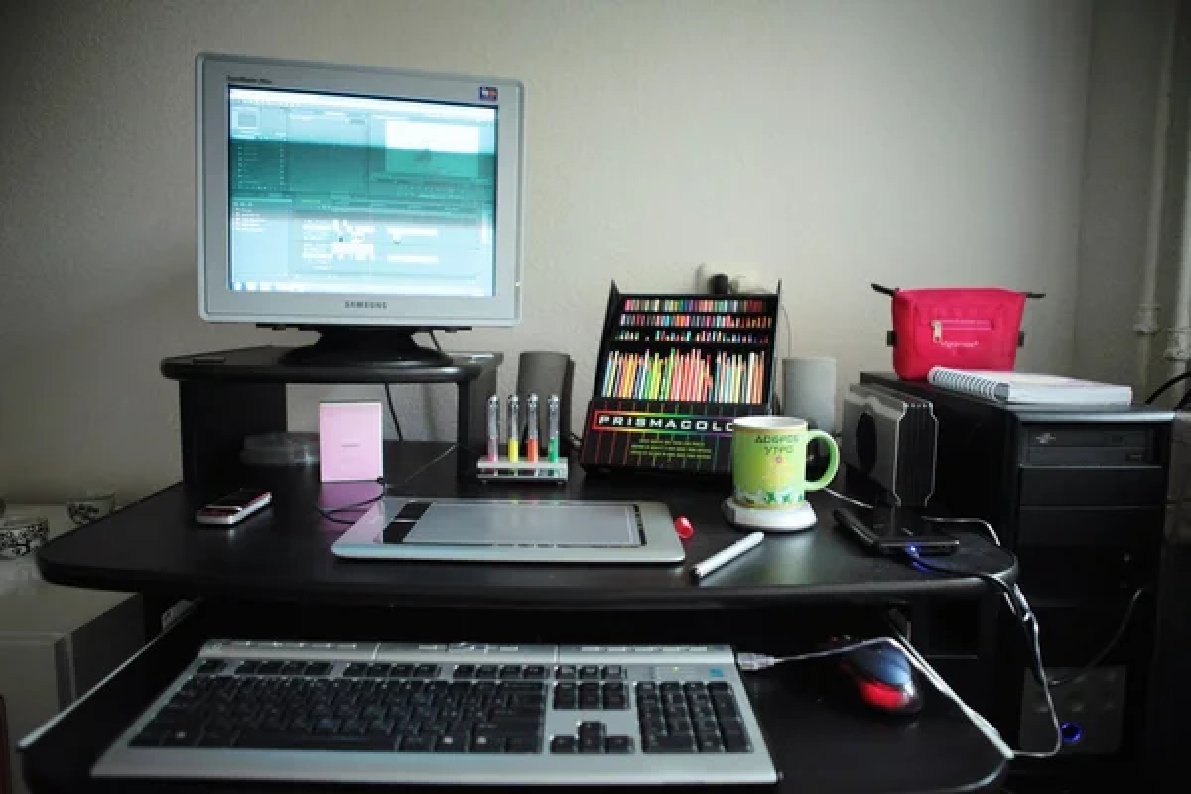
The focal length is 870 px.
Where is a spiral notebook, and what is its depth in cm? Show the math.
Pixel: (1029, 388)
Edges: (927, 378), (1132, 397)
Apparent span = sqrt((1132 - 927)^2 + (397 - 378)^2) = 206 px
Physical span ≈ 20.8 cm
Depth = focal length * physical span / apparent span = 870 * 20.8 / 206 = 87.8 cm
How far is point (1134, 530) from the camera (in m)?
0.86
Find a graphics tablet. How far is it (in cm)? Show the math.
Pixel: (515, 532)
Edges: (344, 532), (677, 536)
Apparent span = sqrt((677 - 344)^2 + (536 - 532)^2) = 333 px
Physical span ≈ 30.6 cm
Depth = focal length * physical span / apparent span = 870 * 30.6 / 333 = 79.9 cm
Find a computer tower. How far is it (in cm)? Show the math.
Pixel: (1066, 560)
Edges: (1035, 405), (1110, 779)
Apparent span = sqrt((1110 - 1035)^2 + (779 - 405)^2) = 381 px
Physical span ≈ 37.9 cm
Depth = focal length * physical span / apparent span = 870 * 37.9 / 381 = 86.5 cm
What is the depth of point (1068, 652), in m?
0.88
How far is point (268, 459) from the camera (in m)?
1.07
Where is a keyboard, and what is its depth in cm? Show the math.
Pixel: (451, 717)
Edges: (100, 759), (755, 717)
Apparent span = sqrt((755 - 100)^2 + (759 - 717)^2) = 656 px
Physical span ≈ 46.9 cm
Depth = focal length * physical span / apparent span = 870 * 46.9 / 656 = 62.2 cm
